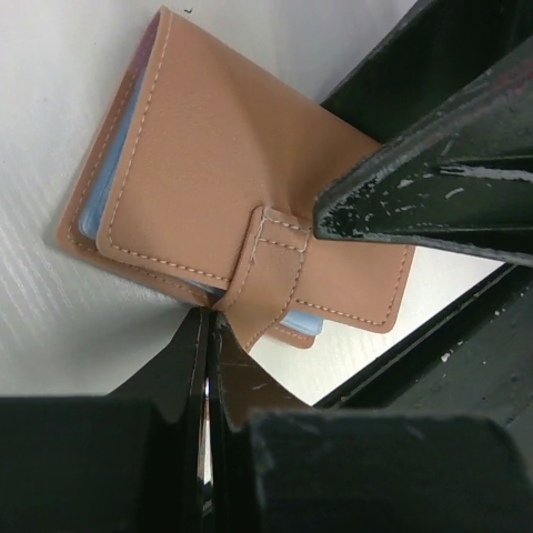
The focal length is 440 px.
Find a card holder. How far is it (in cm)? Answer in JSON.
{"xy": [223, 160], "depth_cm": 12.6}
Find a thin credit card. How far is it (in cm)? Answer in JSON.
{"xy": [304, 322], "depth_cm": 15.3}
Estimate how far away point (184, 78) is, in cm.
12.0
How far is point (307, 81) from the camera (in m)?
0.164
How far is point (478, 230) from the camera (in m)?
0.114
